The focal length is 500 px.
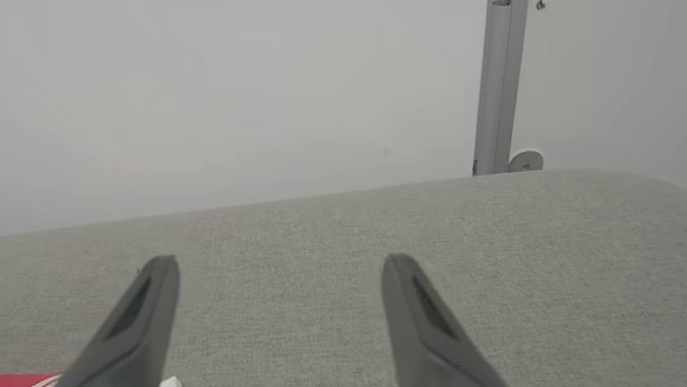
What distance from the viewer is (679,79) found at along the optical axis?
683mm

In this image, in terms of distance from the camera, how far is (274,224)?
406mm

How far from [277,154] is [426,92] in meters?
0.18

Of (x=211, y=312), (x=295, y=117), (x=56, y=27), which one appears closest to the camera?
(x=211, y=312)

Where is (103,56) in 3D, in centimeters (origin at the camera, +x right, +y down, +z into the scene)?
(-25.0, -14.4, 49.4)

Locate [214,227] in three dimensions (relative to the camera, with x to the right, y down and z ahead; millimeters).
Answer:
(-106, 28, 409)

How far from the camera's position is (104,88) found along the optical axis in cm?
51.0

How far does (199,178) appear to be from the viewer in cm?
58.4

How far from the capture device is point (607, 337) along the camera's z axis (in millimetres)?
298

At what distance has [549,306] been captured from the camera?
1.044 feet

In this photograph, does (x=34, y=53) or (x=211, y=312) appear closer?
(x=211, y=312)

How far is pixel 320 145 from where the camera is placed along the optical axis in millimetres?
596

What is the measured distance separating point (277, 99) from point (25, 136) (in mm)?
285

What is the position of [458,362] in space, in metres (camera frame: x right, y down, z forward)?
(0.017, 0.026, 0.081)

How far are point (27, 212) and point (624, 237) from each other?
1.959 ft

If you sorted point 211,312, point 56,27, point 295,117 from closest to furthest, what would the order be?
point 211,312, point 56,27, point 295,117

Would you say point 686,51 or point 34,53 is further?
point 686,51

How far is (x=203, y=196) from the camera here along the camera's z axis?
0.59m

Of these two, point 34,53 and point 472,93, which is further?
point 472,93

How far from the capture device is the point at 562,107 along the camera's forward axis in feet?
2.20

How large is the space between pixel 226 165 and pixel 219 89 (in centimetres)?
9.1

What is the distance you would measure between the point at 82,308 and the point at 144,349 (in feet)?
0.92

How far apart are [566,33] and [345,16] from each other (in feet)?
0.89
